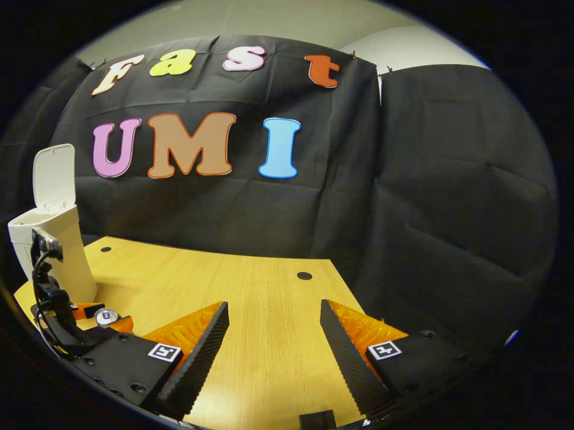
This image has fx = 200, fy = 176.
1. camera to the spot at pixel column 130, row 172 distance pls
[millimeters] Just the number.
622
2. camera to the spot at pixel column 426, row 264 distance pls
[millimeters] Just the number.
593
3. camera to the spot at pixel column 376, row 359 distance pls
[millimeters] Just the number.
59
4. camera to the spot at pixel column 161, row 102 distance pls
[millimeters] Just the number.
583
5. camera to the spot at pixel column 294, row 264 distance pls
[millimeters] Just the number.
735
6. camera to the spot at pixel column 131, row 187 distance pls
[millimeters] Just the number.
640
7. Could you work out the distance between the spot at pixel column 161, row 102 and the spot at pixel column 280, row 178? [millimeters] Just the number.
664
